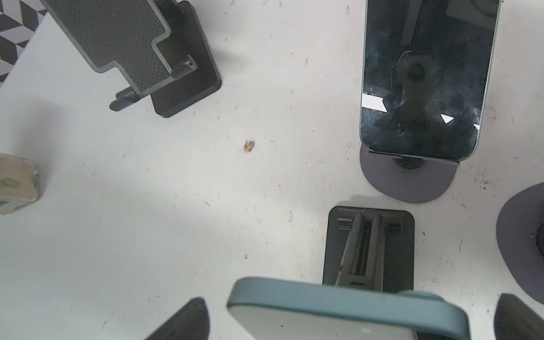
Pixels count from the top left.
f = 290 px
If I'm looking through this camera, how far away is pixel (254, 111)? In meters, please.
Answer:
0.289
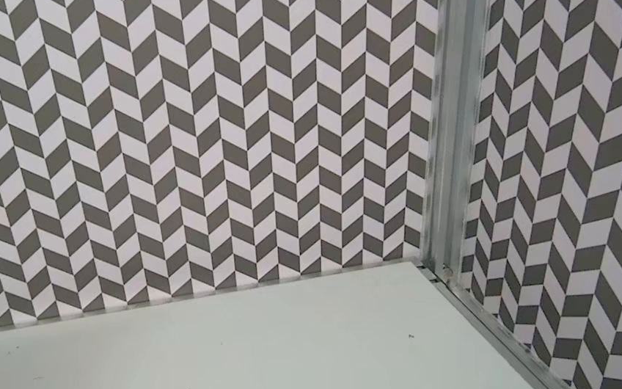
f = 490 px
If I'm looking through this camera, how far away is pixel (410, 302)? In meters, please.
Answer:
0.496
